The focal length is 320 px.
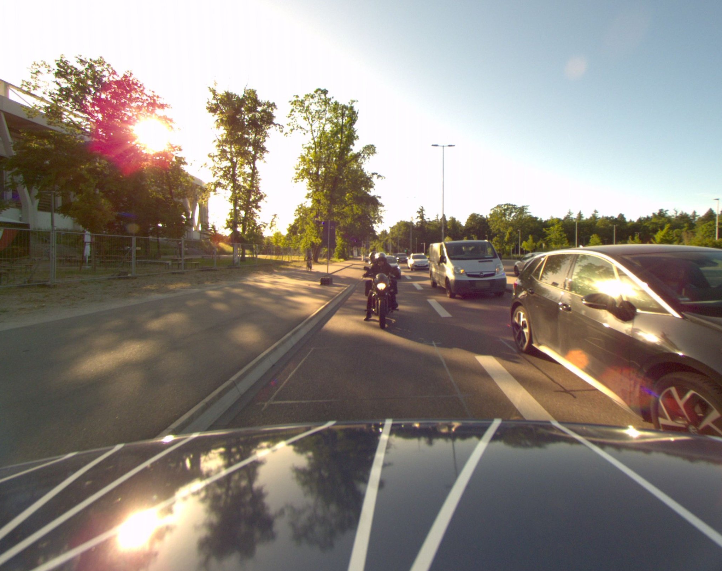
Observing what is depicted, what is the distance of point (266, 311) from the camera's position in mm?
8983

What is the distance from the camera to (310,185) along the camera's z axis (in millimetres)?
39291

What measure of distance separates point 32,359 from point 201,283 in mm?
11189

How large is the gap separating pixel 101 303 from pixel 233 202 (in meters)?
31.1

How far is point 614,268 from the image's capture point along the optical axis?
9.88 ft

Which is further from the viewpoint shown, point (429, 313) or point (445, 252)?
point (445, 252)

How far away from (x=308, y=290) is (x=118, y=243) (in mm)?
25206

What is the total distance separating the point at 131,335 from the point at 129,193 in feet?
95.7

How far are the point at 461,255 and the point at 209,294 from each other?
9398mm

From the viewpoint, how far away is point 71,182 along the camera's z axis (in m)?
27.6

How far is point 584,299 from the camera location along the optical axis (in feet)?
11.7

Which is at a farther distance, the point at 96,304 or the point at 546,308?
the point at 96,304

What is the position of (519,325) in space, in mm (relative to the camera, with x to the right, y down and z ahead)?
(2382, 592, 4651)

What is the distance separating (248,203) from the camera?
113 feet

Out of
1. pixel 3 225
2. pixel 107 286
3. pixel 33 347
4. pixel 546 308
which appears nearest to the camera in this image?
pixel 546 308

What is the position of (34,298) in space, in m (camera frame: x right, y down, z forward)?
(-9.80, 0.32, 10.79)

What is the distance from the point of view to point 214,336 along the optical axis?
20.8ft

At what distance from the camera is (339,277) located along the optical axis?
857 inches

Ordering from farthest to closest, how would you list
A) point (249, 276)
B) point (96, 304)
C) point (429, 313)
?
point (249, 276), point (96, 304), point (429, 313)

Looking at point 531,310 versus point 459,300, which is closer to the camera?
point 531,310

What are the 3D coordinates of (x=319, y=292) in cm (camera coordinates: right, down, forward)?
(-158, 22, 1321)

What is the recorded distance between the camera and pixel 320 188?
39.5 meters

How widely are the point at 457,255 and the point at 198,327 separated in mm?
8779
